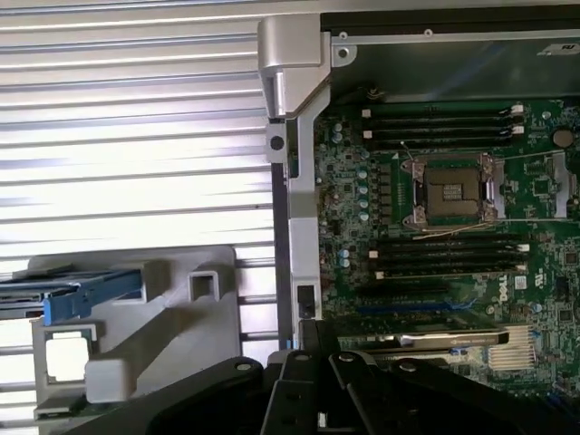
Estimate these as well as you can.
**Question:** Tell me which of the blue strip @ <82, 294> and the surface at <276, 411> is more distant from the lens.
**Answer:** the blue strip @ <82, 294>

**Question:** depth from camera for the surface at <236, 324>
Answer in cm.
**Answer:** around 37.4 centimetres

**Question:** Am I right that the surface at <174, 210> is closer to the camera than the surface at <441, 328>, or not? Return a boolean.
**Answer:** false

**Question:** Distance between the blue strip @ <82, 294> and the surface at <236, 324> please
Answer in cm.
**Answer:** around 16.7 centimetres

